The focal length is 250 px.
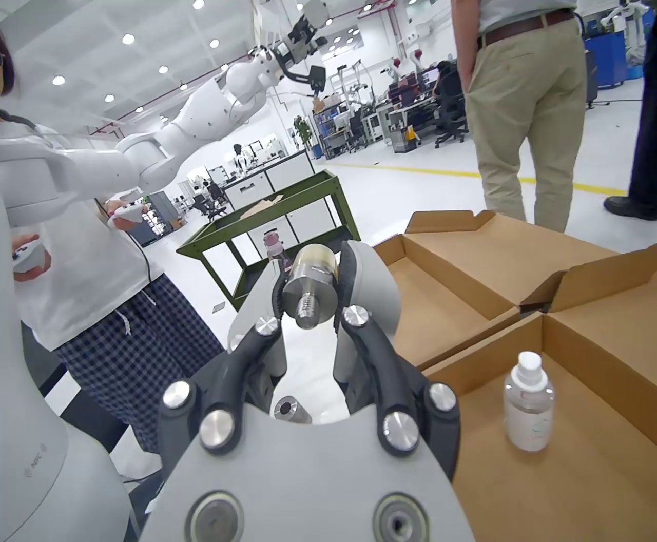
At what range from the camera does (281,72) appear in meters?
0.607

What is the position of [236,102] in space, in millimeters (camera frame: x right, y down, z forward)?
(-204, -397, 595)

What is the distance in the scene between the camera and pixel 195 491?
4.7cm

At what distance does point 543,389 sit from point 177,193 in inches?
261.63

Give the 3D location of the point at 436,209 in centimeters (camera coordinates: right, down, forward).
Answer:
(100.3, -44.8, 205.1)

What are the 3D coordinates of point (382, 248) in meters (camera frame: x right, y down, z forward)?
(0.150, -0.030, 0.575)

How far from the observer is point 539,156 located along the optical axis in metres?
0.918

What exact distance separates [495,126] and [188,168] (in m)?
6.216

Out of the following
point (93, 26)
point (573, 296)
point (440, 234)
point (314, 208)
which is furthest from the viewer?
point (93, 26)

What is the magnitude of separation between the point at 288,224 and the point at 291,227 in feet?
0.116

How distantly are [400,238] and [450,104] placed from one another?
384.8cm

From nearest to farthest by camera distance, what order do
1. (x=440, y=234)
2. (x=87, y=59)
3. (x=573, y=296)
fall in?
(x=573, y=296) < (x=440, y=234) < (x=87, y=59)

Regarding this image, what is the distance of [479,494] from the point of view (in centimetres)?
22.0

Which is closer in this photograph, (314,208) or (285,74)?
(285,74)

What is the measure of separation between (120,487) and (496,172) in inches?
54.99

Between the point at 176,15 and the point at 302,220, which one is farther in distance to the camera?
the point at 176,15

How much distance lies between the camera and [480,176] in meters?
2.205

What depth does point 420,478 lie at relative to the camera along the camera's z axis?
0.049 metres

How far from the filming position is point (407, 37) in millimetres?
5183

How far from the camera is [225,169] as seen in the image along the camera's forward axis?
18.403 ft

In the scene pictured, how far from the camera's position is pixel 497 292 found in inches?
12.77

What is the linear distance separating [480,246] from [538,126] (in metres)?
0.798

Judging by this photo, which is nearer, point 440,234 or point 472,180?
point 440,234
